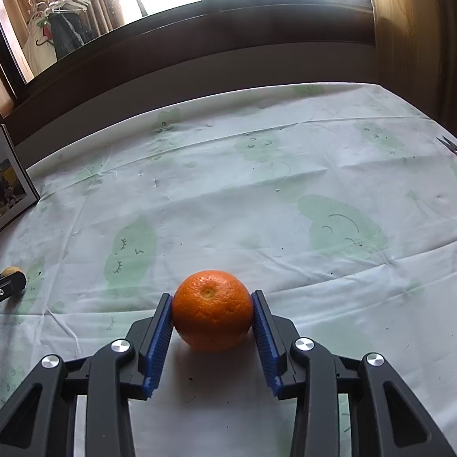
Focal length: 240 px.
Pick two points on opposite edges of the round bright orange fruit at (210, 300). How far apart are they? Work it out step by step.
Actual span ≈ 3.8 cm
Edges: (207, 270), (217, 351)
Span in pixels = √((217 − 207)² + (351 − 270)²) = 82 px
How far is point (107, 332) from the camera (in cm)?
13.6
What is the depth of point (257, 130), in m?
0.247
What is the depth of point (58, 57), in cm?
79.3
